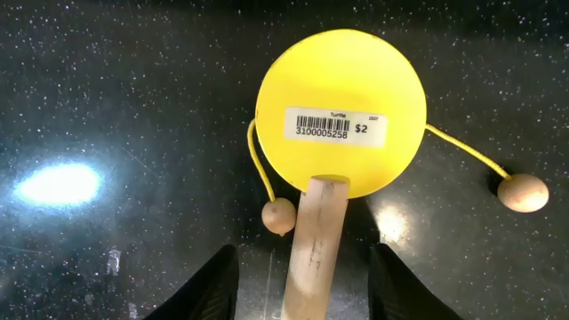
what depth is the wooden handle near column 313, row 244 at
8.5 centimetres
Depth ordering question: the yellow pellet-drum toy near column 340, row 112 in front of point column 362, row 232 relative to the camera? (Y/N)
Y
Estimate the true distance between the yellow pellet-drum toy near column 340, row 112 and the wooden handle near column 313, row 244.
3.9 centimetres
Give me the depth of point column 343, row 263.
10.6 centimetres
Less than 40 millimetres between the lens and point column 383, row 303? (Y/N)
N
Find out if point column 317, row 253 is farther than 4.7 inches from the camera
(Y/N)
N
